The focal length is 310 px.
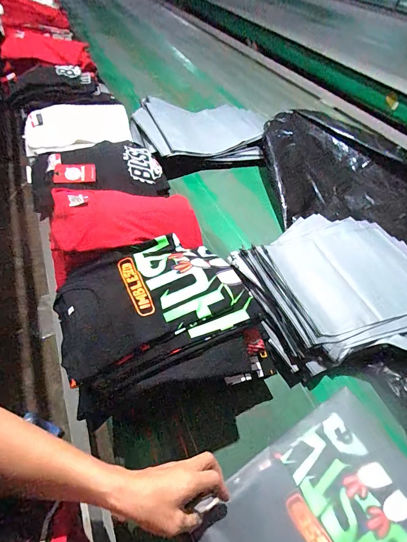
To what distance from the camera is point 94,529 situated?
0.436 metres

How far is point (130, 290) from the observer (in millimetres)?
498

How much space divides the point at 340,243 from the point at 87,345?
0.652 meters

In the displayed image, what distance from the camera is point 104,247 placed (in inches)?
22.68

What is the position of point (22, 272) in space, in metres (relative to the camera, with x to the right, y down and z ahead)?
(-1.098, 0.010, 1.889)

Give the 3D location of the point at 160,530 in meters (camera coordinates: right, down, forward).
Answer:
(-0.049, 0.294, 0.351)

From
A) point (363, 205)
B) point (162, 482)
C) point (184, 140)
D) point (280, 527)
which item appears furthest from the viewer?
point (184, 140)

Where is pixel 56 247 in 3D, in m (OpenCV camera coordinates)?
(-0.263, -0.042, 0.556)

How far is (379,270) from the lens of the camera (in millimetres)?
745

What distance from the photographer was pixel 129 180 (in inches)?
30.38

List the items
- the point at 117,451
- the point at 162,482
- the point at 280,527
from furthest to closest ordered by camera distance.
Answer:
the point at 117,451
the point at 280,527
the point at 162,482

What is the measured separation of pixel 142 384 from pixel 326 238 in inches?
23.61

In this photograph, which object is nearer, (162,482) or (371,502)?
(162,482)

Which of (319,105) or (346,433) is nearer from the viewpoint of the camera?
(346,433)

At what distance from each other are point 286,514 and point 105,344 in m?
0.348

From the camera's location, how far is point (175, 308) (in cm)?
49.2

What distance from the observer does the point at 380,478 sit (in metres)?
0.466

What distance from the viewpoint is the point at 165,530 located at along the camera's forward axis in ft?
1.149

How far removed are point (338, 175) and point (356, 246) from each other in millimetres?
317

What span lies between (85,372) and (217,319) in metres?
0.208

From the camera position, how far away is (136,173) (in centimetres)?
78.3

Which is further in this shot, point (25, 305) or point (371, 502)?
point (25, 305)

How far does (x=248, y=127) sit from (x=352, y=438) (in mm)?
1305
